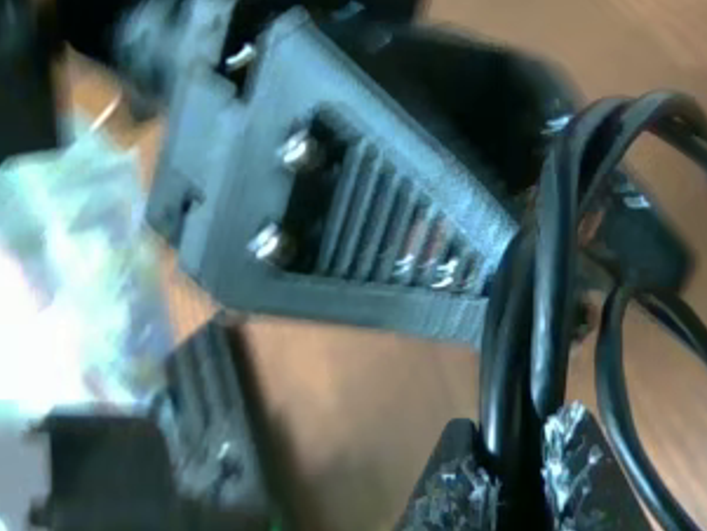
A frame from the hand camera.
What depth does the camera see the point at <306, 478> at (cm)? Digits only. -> 52.8
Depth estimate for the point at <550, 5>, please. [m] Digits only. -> 0.610
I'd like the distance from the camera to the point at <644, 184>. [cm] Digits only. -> 46.8
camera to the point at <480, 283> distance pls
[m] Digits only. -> 0.140
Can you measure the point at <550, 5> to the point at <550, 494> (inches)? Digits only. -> 23.7
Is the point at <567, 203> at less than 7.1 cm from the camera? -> nope
